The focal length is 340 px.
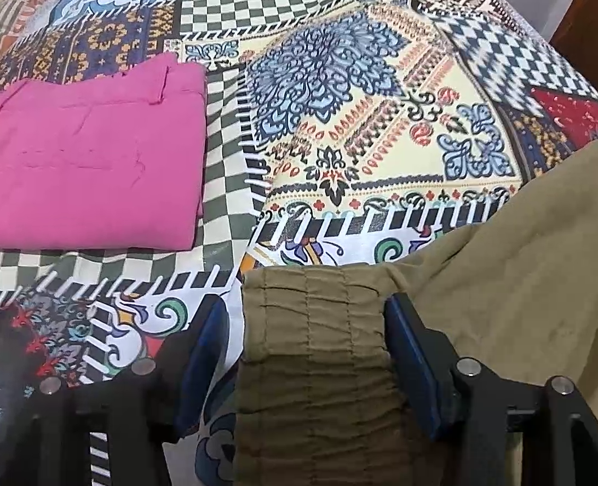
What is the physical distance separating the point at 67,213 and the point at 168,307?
0.078 meters

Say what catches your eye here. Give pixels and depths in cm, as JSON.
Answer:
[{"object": "patchwork bedspread", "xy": [358, 94], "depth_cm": 17.2}, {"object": "folded pink garment", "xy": [68, 171], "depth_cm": 16.2}]

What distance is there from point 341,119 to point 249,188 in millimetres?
62

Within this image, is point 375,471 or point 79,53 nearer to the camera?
point 375,471

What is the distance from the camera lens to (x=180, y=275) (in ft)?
0.510

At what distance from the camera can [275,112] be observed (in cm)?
19.5

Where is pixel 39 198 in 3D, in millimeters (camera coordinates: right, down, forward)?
(-150, -22, 150)

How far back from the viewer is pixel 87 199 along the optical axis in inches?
6.11

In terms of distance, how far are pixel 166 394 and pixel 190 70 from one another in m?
0.228

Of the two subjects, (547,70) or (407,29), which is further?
(547,70)

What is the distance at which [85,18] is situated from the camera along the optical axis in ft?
0.836

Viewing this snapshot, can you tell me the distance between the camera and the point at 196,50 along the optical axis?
0.265 metres

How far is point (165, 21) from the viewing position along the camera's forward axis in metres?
0.266

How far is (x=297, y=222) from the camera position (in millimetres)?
144

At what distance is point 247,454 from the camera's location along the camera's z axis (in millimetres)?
87

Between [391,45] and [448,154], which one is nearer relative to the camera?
[448,154]

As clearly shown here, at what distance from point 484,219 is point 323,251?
8.9 cm

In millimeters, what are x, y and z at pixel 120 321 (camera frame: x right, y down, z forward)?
(-81, 37, 134)
